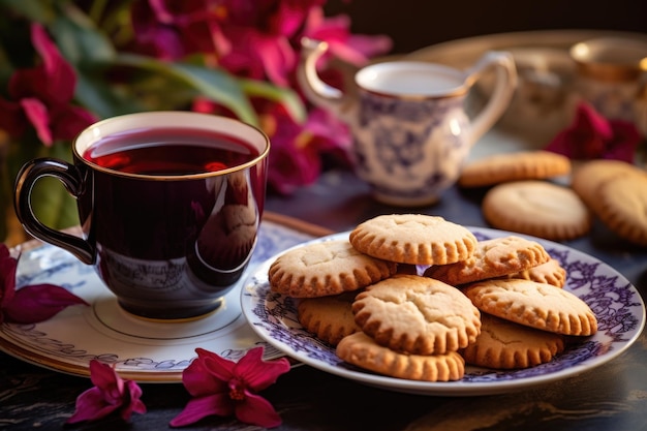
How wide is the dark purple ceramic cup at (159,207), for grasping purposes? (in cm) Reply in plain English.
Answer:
The width across the dark purple ceramic cup at (159,207) works out to 11.0 centimetres.
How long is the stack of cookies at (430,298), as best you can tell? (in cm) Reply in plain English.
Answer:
End to end, the stack of cookies at (430,298) spans about 14.1 centimetres.
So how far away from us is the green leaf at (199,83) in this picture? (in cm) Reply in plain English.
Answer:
The estimated depth of the green leaf at (199,83) from the camera is 77.1 centimetres.
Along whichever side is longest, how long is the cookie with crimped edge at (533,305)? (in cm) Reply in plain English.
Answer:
Lengthwise, the cookie with crimped edge at (533,305) comes in at around 5.8 centimetres.
